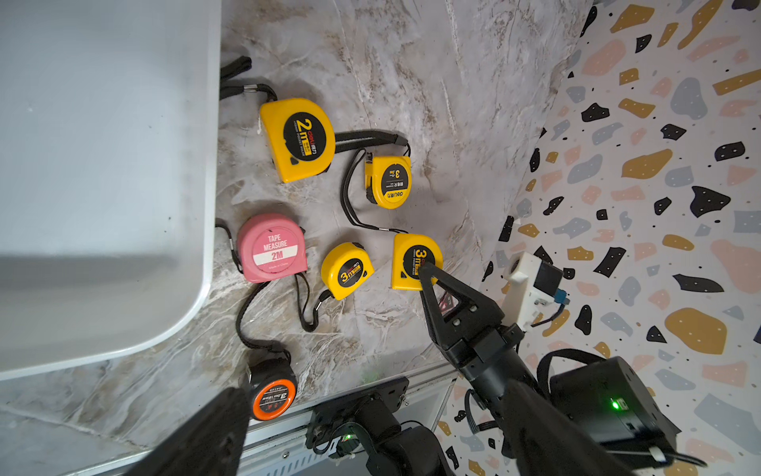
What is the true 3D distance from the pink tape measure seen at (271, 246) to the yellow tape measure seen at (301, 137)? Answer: I get 3.7 inches.
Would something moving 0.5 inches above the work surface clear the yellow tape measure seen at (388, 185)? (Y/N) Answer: N
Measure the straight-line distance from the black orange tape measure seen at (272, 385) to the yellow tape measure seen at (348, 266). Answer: roughly 5.5 inches
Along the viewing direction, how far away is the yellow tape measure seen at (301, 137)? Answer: Its depth is about 8.6 inches.
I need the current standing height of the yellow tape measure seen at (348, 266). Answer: I'd say 1.1 inches.
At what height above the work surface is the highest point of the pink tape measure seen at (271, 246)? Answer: Its top is 0.8 inches up.
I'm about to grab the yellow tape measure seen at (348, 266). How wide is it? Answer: I'd put it at 2.2 inches.
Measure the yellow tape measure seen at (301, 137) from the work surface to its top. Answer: Its top is 1.2 inches up.
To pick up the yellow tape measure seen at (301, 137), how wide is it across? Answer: I'd say 2.1 inches.
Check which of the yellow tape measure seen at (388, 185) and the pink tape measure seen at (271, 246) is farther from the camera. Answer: The yellow tape measure is the more distant one.
